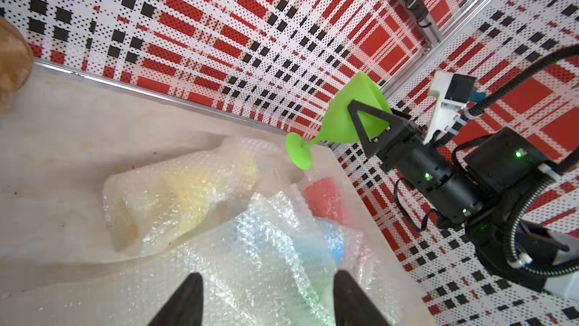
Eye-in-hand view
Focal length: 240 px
the bubble wrap seen at 160,198 side relative to gripper (left/right) = left
approach-axis distance from the jaw tips to the bubble wrap seen at 160,198 (cm) = 15.6
